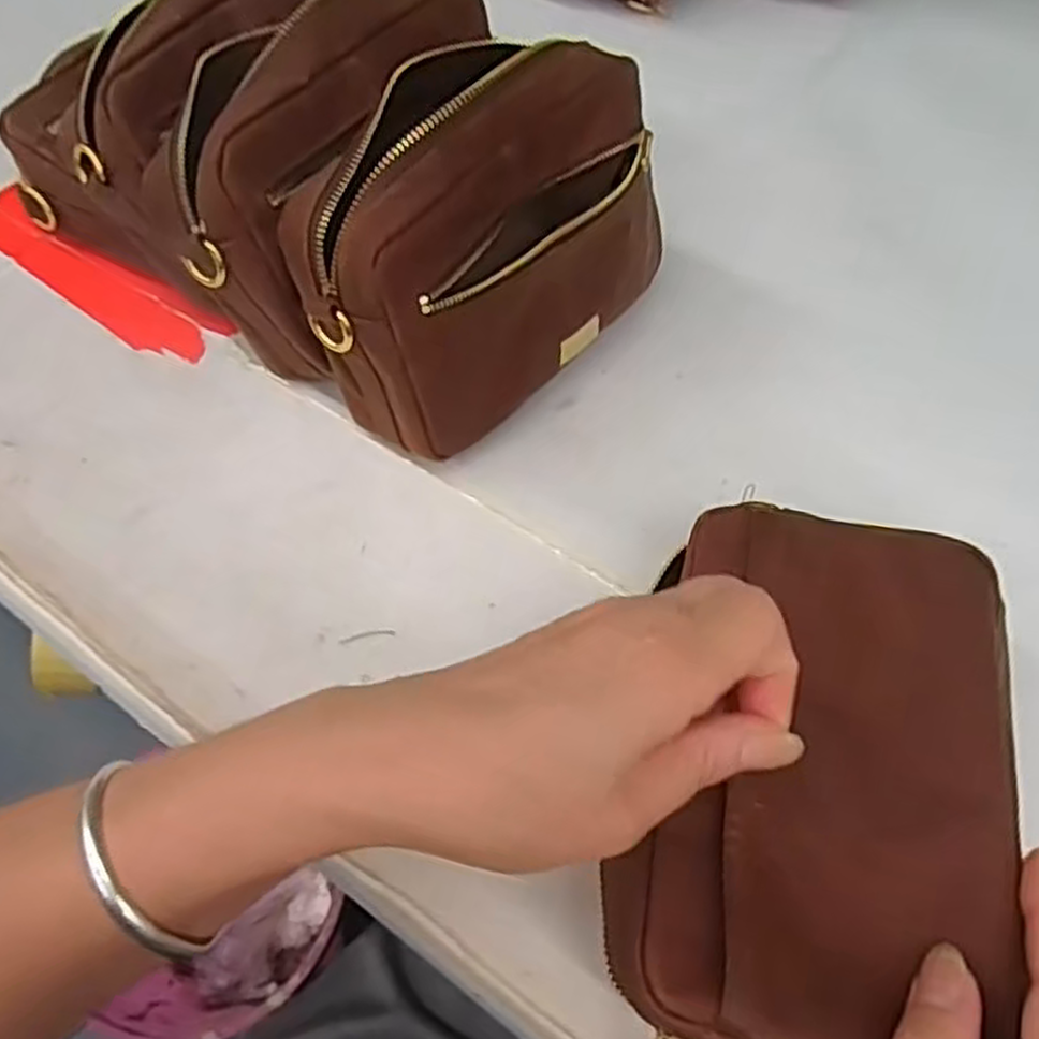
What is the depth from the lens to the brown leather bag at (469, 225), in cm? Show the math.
Opposite edges: (461, 43), (458, 452)
Physical span parallel to the image plane ~ 19.2 cm
Span in pixels = sqrt((461 - 458)**2 + (452 - 43)**2) = 409 px
Focal length ~ 860 px
Depth = focal length * physical span / span in pixels = 860 * 19.2 / 409 = 40.4 cm
